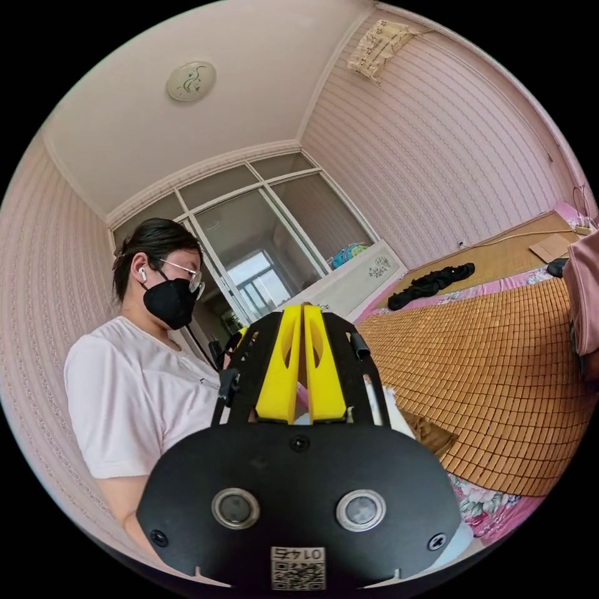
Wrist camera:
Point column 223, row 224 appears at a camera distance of 5.5ft.
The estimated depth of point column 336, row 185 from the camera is 6.8ft.
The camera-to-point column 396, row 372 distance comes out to 2.2ft.
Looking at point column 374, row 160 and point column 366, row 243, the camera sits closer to point column 374, row 160.
